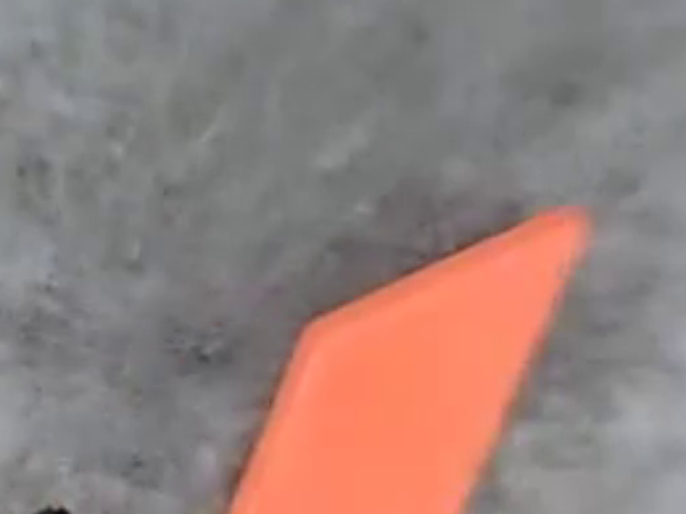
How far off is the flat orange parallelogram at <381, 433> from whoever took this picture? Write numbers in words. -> Fifteen centimetres
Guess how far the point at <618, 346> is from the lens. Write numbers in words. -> Seventeen centimetres
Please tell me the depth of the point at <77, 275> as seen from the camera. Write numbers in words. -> Fifteen centimetres
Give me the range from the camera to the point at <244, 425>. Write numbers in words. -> Sixteen centimetres
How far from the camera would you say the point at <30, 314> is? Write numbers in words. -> Fifteen centimetres
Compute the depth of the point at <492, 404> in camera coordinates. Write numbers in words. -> Sixteen centimetres
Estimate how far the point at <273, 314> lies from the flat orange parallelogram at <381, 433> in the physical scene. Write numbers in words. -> Two centimetres
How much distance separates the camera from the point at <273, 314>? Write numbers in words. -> Sixteen centimetres
